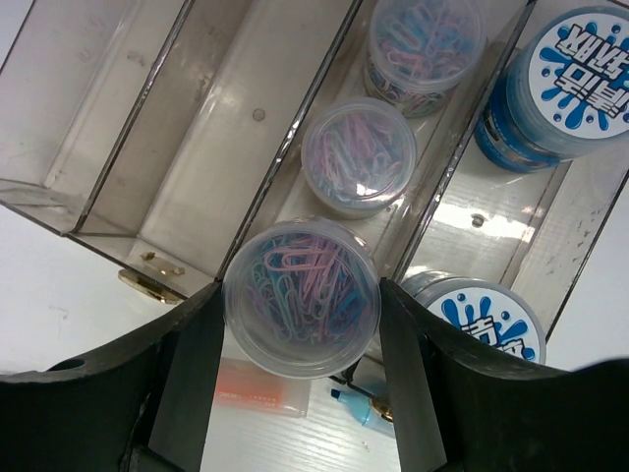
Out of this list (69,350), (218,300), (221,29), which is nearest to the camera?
(218,300)

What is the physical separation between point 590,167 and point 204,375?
0.825 ft

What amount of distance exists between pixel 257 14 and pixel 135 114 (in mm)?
114

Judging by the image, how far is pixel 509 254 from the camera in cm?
24.3

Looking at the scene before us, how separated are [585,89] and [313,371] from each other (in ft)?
0.564

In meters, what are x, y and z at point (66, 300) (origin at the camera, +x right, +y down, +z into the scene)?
(-0.169, 0.041, 0.260)

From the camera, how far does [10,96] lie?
0.702ft

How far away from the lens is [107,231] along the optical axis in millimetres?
223

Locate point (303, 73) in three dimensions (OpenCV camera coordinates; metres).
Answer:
(-0.009, -0.108, 0.252)

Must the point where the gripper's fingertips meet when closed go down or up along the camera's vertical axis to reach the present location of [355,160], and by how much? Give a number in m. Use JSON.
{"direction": "up", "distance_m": 0.061}

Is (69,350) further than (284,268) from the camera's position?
Yes

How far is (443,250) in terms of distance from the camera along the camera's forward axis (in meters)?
0.246

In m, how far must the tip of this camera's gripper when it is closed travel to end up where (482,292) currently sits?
0.084

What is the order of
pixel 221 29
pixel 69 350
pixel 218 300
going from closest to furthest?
pixel 218 300
pixel 221 29
pixel 69 350

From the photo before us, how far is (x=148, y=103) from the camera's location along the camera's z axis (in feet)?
0.668

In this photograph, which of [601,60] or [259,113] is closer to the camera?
[601,60]

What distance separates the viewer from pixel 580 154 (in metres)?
0.190

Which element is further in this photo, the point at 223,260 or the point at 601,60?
the point at 223,260

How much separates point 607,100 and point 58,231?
0.268 metres

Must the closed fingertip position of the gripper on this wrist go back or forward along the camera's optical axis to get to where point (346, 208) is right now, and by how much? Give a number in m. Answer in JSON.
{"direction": "forward", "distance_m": 0.055}

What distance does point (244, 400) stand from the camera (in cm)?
24.2

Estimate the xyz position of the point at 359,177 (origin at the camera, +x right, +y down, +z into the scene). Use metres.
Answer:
(0.023, -0.032, 0.205)

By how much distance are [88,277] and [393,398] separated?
229 millimetres

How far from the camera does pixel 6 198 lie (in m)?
0.202

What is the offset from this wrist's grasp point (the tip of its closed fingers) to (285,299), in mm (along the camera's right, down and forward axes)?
(-7, 4, 0)

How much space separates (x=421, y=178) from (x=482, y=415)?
0.683 feet

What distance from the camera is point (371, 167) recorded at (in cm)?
20.5
